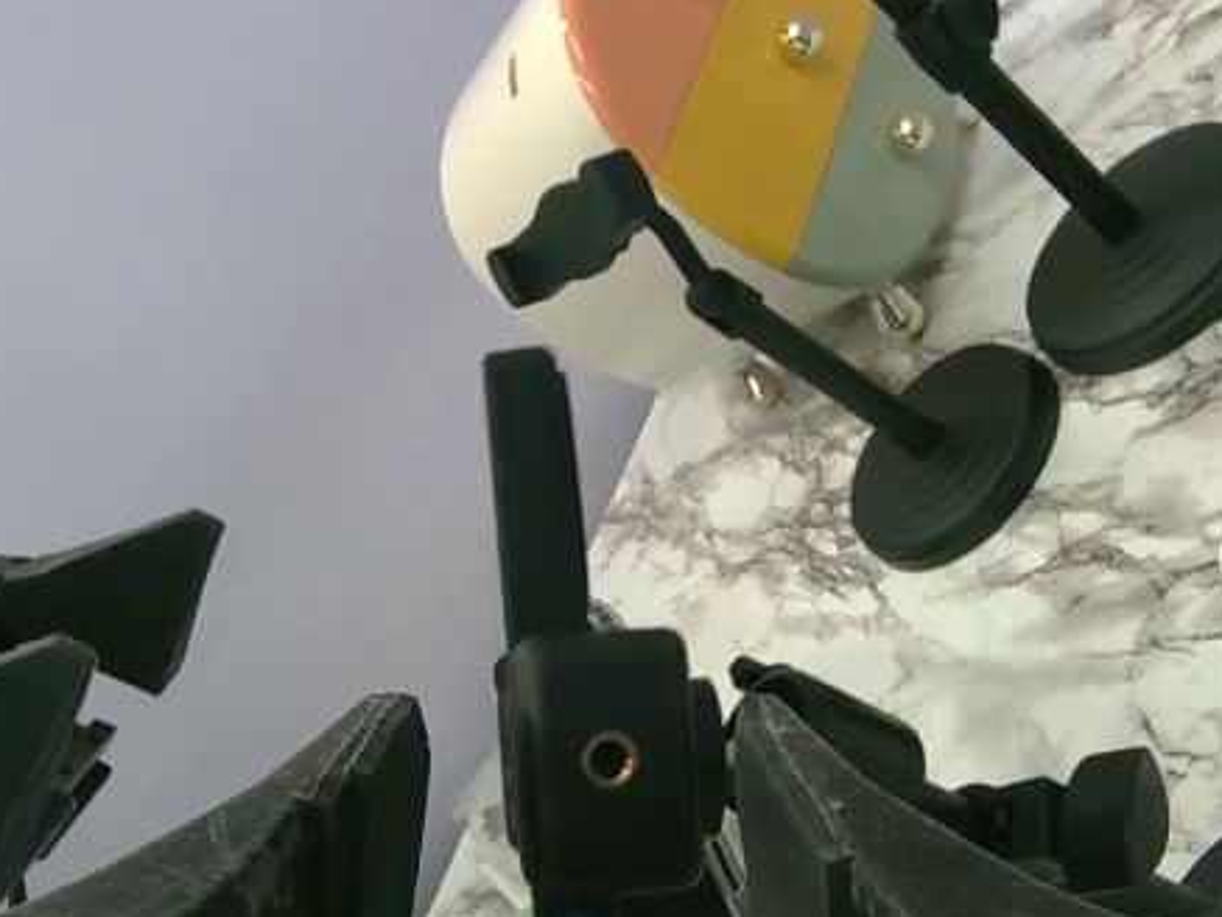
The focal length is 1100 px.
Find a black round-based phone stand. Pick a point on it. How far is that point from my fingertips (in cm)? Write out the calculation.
Where the fingertips would meet: at (575, 725), depth ≈ 14.9 cm
Black round-based phone stand: at (924, 510), depth ≈ 48.4 cm
Forward = object depth − fingertip depth = 48.4 − 14.9 = 33.5 cm
Right of the fingertips ≈ 14.1 cm
Down from the fingertips ≈ -5.1 cm
Straight-line distance = √(forward² + right² + down²) = √(33.5² + 14.1² + (-5.1)²) = 36.7 cm
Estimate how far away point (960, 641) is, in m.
0.452
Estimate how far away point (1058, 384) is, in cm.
47.0
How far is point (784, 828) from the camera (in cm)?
10.3
